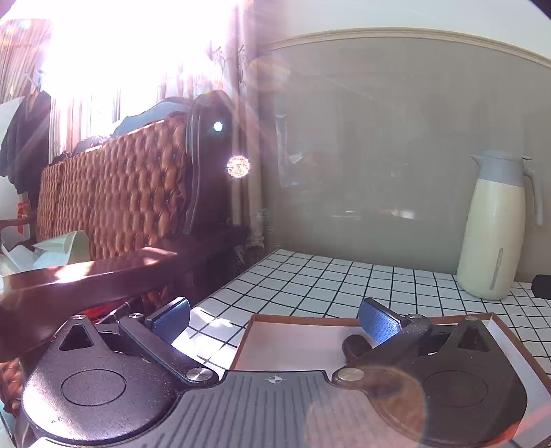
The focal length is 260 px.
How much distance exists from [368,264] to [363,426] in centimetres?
58.1

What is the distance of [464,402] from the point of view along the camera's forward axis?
3.9cm

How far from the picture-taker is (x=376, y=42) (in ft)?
1.44

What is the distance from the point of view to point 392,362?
0.06 metres

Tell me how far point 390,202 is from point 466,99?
313 millimetres

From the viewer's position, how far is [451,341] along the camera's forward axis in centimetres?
6.6

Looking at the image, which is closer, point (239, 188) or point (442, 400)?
point (442, 400)

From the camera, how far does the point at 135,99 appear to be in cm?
100.7

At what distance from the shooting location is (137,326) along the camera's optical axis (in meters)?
0.08

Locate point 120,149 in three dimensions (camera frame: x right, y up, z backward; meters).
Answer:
(-0.472, 0.267, -0.647)

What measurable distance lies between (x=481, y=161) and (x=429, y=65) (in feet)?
0.83

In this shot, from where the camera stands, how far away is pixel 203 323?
1.126 feet

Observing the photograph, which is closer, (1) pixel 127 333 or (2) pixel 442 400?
(2) pixel 442 400

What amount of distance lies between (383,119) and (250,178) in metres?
0.35

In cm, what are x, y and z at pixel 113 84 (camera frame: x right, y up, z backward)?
(-88.9, 84.0, -101.4)

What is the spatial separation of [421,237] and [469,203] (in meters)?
0.14

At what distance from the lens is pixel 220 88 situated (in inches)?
22.83

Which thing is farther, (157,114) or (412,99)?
(157,114)

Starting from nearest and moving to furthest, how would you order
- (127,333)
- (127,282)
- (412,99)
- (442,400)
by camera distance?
(442,400) < (127,333) < (127,282) < (412,99)

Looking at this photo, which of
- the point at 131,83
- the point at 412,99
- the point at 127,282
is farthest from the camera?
the point at 131,83

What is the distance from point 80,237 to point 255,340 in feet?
2.44

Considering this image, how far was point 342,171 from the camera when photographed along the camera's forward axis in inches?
22.28

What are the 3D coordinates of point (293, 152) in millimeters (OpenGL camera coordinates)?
(44, 210, -607)
